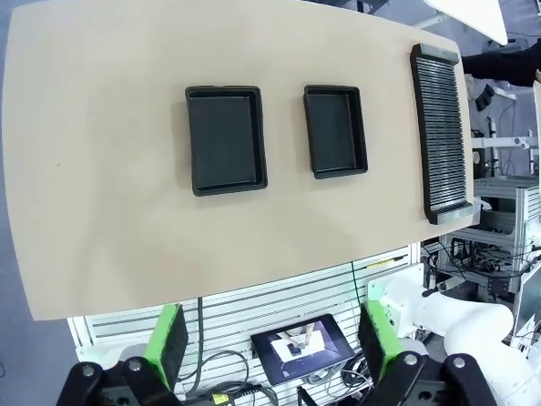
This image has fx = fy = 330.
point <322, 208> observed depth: 68.8 cm
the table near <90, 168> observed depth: 50.2 cm
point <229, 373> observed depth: 78.6 cm
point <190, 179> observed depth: 57.4 cm
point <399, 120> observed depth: 75.6 cm
